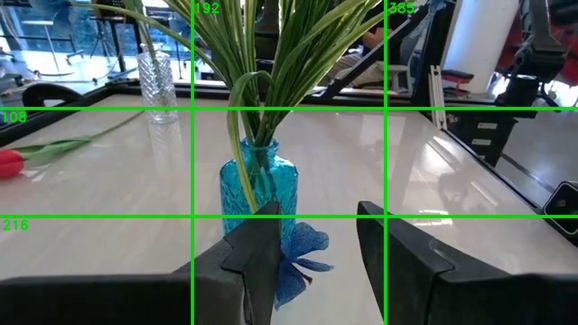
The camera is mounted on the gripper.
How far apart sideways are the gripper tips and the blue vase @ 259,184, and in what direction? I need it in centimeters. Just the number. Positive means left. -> +3.6
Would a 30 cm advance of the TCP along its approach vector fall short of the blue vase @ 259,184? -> No.
